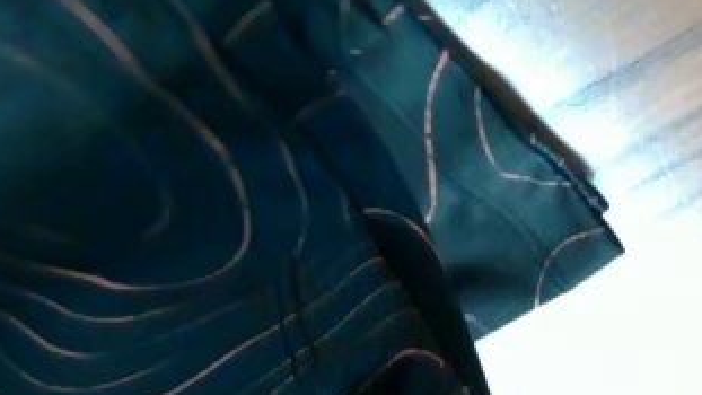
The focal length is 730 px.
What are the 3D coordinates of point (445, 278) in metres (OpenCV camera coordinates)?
(0.026, 0.022, 0.196)

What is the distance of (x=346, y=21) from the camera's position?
0.514 feet

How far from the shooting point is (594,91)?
174 mm

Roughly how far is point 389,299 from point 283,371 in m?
0.036

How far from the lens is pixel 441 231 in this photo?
19.0cm

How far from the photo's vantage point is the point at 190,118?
0.167 metres

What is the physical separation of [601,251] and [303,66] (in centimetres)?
10.2

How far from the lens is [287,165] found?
176 mm

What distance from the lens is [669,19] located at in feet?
0.541

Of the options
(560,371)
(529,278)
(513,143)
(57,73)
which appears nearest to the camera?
(57,73)

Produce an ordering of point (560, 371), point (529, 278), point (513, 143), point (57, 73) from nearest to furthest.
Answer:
point (57, 73), point (513, 143), point (529, 278), point (560, 371)

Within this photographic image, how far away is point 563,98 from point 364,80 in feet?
0.162

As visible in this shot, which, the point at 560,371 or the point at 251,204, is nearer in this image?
the point at 251,204

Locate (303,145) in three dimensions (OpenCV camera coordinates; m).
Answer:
(-0.011, -0.012, 0.174)

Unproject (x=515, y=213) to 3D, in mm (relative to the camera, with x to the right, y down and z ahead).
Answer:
(43, 4, 189)

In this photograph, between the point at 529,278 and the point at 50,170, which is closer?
the point at 50,170

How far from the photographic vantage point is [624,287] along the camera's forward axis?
0.702 feet

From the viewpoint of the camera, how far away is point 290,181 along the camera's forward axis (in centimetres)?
17.9

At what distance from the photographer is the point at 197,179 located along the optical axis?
0.580 feet

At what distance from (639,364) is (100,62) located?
187 mm

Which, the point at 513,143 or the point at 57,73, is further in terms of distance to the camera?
the point at 513,143

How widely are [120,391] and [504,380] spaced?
114 millimetres
